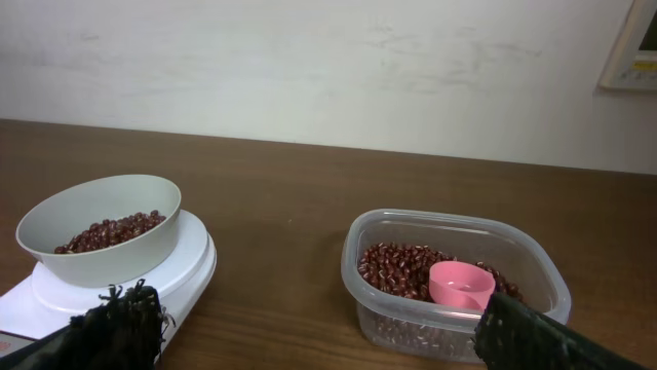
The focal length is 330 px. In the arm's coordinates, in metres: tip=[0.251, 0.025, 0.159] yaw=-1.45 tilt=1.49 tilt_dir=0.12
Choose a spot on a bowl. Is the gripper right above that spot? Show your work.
Bowl: at (113, 196)
Going straight down, the gripper lands: below the picture
Offset right in the picture ≈ -0.212 m
Offset up in the picture ≈ 0.216 m
Picture right, in the arm's axes = (cos(yaw), sin(yaw)) = (cos(-1.45), sin(-1.45)) = (0.121, -0.993)
Picture up, in the arm's axes = (-sin(yaw), cos(yaw)) = (0.993, 0.121)
Move = offset right × picture right + offset up × picture up = -0.212 × (0.121, -0.993) + 0.216 × (0.993, 0.121) = (0.189, 0.237) m
New position = tip + move = (0.251, 0.025) + (0.189, 0.237) = (0.440, 0.262) m
Length of the move = √(0.189² + 0.237²) = 0.303 m
Lined up (within 0.02 m)? 0.303 ≥ 0.02, so no
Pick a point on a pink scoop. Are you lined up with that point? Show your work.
Pink scoop: at (450, 289)
Going straight down, the gripper lands: below the picture
Offset right in the picture ≈ 0.089 m
Offset up in the picture ≈ 0.105 m
Picture right, in the arm's axes = (cos(yaw), sin(yaw)) = (cos(-1.45), sin(-1.45)) = (0.121, -0.993)
Picture up, in the arm's axes = (-sin(yaw), cos(yaw)) = (0.993, 0.121)
Move = offset right × picture right + offset up × picture up = 0.089 × (0.121, -0.993) + 0.105 × (0.993, 0.121) = (0.115, -0.076) m
New position = tip + move = (0.251, 0.025) + (0.115, -0.076) = (0.366, -0.051) m
Length of the move = √(0.115² + (-0.076)²) = 0.138 m
Lined up (within 0.02 m)? 0.138 ≥ 0.02, so no
